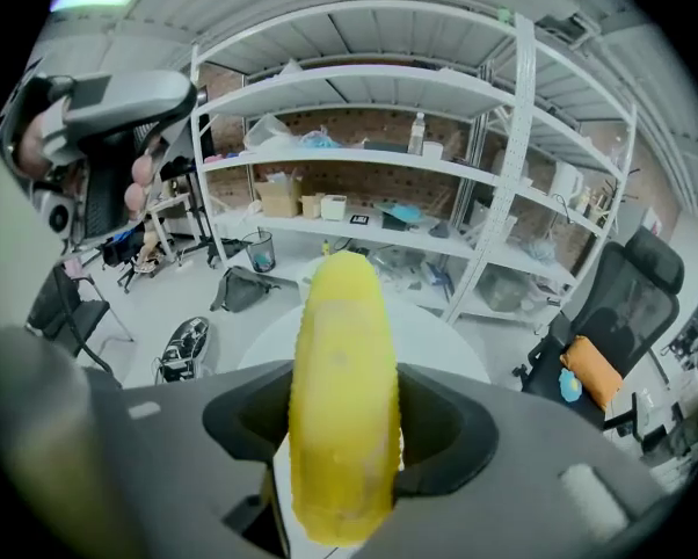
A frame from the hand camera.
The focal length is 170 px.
[request] what's the real distance pixel x=401, y=276 to pixel x=208, y=182
Answer in feet. Answer in JSON.
[reply] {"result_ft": 8.5}
[request] Pixel x=282, y=261 is it farther from camera than pixel x=226, y=320? Answer in JSON.
[reply] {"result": true}
[request] Tell me how far into the scene pixel x=208, y=182 sits, measured from the camera. Answer in feet. Answer in JSON.
[reply] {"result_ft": 5.7}
[request] Next, the distance between pixel x=226, y=320 and pixel x=386, y=275. Answer in feet. Answer in JSON.
[reply] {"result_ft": 4.1}
[request] Tell me if pixel x=194, y=269 is farther away than pixel x=401, y=276. Answer in JSON.
[reply] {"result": true}
